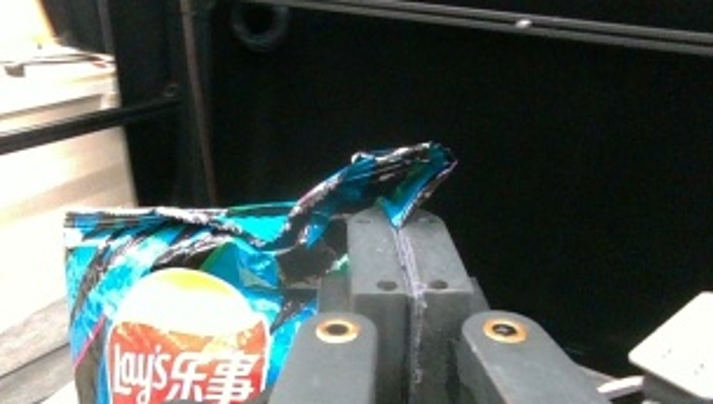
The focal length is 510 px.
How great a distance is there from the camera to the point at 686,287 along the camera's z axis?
123.8 cm

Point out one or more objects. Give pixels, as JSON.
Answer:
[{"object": "chip bag", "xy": [186, 332]}]

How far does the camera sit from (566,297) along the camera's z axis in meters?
1.372

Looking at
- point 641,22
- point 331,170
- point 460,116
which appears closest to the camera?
point 641,22

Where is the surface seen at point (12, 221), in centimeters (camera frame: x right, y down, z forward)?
(-104.7, 6.1, 151.2)

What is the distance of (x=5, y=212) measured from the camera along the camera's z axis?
1483 millimetres

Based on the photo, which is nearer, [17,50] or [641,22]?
[641,22]

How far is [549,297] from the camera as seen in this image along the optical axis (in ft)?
4.562

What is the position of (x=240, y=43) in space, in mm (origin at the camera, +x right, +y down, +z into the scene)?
(-347, -472, 1523)

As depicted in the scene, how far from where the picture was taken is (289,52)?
149.4 centimetres

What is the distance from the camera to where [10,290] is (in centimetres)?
156.6

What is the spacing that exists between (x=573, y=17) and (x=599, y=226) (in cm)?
50.1

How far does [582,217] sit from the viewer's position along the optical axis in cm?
128.6

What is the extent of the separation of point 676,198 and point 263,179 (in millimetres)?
1153

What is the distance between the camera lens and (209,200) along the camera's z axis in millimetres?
1606

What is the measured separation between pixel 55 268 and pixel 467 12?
5.037 ft

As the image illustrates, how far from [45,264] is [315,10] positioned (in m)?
1.207

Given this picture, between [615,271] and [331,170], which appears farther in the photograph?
[331,170]
